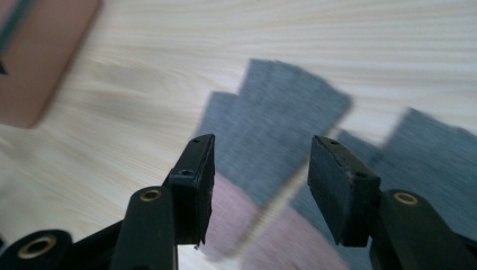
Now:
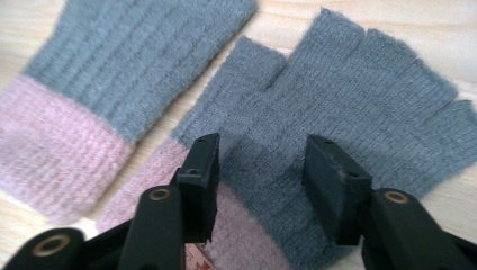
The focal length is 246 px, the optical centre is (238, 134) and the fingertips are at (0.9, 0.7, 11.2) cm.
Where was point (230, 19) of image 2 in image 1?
[330, 115]
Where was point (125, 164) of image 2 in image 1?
[257, 223]
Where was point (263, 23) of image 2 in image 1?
[357, 116]
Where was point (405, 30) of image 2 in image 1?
out of view
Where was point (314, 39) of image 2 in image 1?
[403, 134]
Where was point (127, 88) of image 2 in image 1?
[257, 168]
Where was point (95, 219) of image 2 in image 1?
[237, 261]
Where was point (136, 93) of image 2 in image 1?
[264, 172]
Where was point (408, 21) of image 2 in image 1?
out of view
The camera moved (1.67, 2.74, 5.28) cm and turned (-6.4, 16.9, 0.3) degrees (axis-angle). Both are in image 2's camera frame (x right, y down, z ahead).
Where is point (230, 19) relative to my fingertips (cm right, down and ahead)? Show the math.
In image 1: (330, 115)
Lens distortion: small
With the camera's turn undone = (330, 115) rotated by (6.4, -16.9, -0.3) degrees = (254, 89)
Parallax in y = 89 - 19 = 70 px
Pixels from centre = 89 - 134 = -45 px
Depth = (focal length * move down - pixels from centre * move ahead) / parallax = (246 * 2.74 - (-45) * 5.28) / 70 = (674.04 - (-237.6)) / 70 = 911.64 / 70 = 13.0 cm
Right of the camera = (x - centre x) * depth / focal length = (230 - 238) * 13.0 / 246 = -0.4 cm
Down from the camera = (y - centre y) * depth / focal length = (19 - 134) * 13.0 / 246 = -6.1 cm
From the fingertips = (right, down, depth) - fingertips = (-0.4, -6.1, 13.0) - (0.9, 0.7, 11.2) = (-1.3, -6.8, 1.8) cm
Between the fingers? no
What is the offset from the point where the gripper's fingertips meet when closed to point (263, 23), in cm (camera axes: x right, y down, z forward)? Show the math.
In image 1: (357, 116)
Lens distortion: small
With the camera's turn undone = (357, 116) rotated by (6.4, -16.9, -0.3) degrees = (277, 90)
Parallax in y = 90 - 23 = 67 px
Pixels from centre = 90 - 134 = -44 px
Depth = (focal length * move down - pixels from centre * move ahead) / parallax = (246 * 2.74 - (-44) * 5.28) / 67 = (674.04 - (-232.32)) / 67 = 906.36 / 67 = 13.5 cm
Right of the camera = (x - centre x) * depth / focal length = (263 - 238) * 13.5 / 246 = 1.4 cm
Down from the camera = (y - centre y) * depth / focal length = (23 - 134) * 13.5 / 246 = -6.1 cm
From the fingertips = (right, down, depth) - fingertips = (1.4, -6.1, 13.5) - (0.9, 0.7, 11.2) = (0.5, -6.8, 2.3) cm
Between the fingers? no
